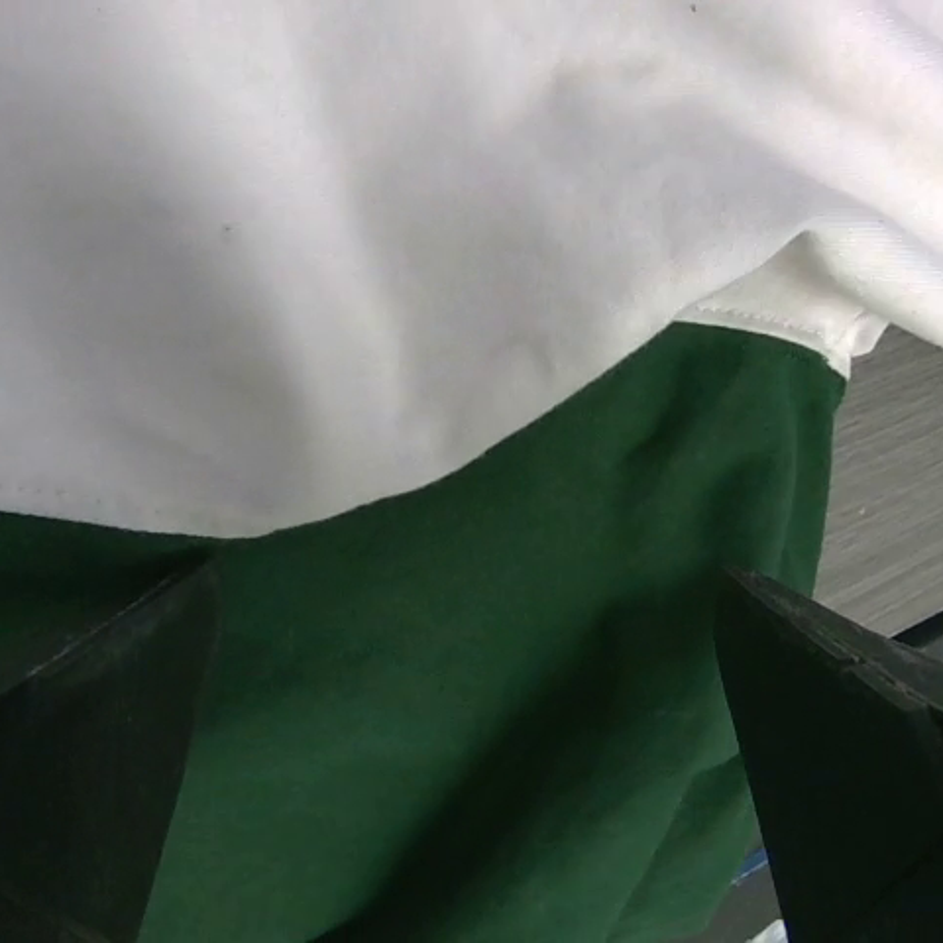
- lateral correction for the clothing at (144, 266): left
- fingertip-to-green cloth at (468, 775) lateral offset: right: 0.001 meters
